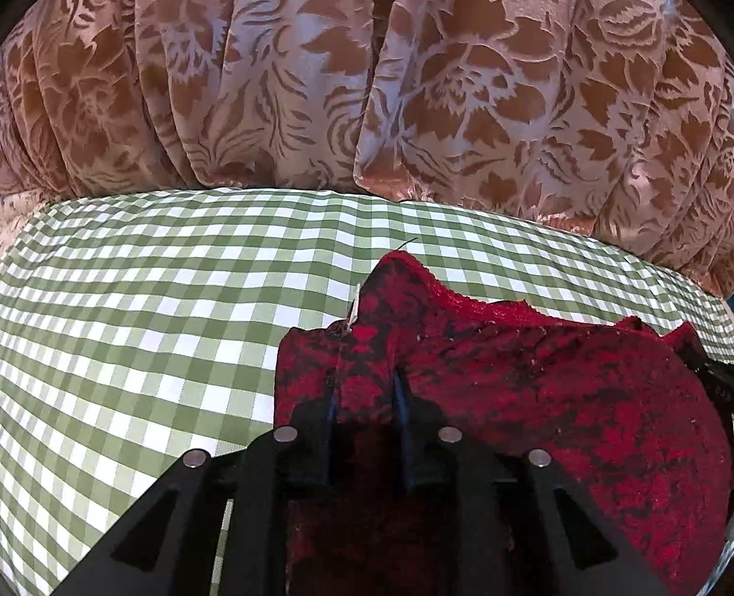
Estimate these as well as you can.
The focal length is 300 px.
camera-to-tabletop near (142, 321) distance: 0.16 metres
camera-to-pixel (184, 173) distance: 0.29 metres
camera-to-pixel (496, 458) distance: 0.07 metres
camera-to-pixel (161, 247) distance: 0.21 metres
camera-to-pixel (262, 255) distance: 0.21 metres
